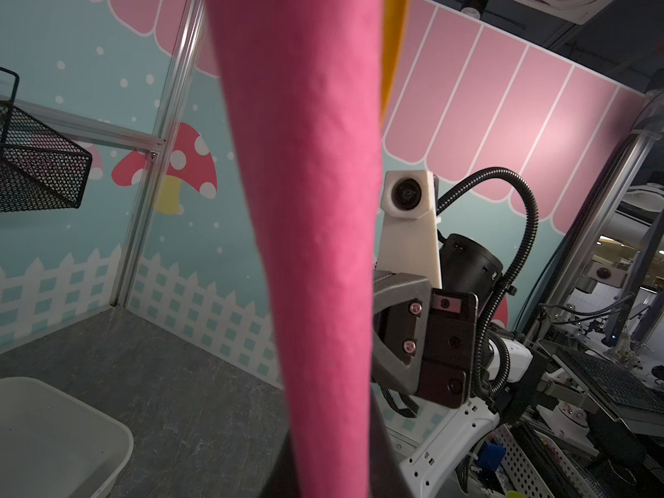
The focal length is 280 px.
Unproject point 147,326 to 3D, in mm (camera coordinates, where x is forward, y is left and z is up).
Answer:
(753, 488, -192)

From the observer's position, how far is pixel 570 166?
61.0 cm

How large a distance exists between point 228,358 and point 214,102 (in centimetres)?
64.8

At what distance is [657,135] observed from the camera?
55.8 cm

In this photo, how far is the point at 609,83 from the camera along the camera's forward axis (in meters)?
0.579

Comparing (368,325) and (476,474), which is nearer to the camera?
(368,325)

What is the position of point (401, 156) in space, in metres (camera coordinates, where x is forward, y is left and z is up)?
(0.651, -0.166, 0.206)

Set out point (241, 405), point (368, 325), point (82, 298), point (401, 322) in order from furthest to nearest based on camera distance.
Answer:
point (82, 298), point (241, 405), point (401, 322), point (368, 325)

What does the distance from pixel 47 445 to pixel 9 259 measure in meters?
0.321

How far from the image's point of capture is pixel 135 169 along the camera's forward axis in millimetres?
701

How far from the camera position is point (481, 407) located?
449 millimetres

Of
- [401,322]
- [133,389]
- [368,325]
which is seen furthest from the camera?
[133,389]

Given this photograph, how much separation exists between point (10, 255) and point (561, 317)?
1.110 metres

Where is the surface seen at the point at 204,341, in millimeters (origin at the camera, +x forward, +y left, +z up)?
(813, 365, -247)

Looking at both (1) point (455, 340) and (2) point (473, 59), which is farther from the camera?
(2) point (473, 59)

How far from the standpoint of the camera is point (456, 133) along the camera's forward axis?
62.7 cm

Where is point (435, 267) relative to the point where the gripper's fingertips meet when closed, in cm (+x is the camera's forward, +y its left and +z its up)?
(10.5, -7.4, 3.6)

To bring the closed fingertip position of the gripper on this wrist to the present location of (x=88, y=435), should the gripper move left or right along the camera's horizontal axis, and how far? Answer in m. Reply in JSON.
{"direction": "left", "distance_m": 0.382}

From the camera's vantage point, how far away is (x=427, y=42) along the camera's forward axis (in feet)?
1.990

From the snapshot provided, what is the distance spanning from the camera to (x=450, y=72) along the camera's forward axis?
0.609m

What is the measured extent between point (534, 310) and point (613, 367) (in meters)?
0.252

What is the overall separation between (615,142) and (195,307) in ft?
3.592

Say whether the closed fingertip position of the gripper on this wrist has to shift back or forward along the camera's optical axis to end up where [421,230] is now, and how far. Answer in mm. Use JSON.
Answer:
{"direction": "forward", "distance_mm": 103}

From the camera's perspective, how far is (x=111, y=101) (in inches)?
22.92

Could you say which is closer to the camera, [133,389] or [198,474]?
[198,474]

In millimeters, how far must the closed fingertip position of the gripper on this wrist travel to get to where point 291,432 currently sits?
37

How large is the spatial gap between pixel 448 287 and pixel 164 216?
0.774 meters
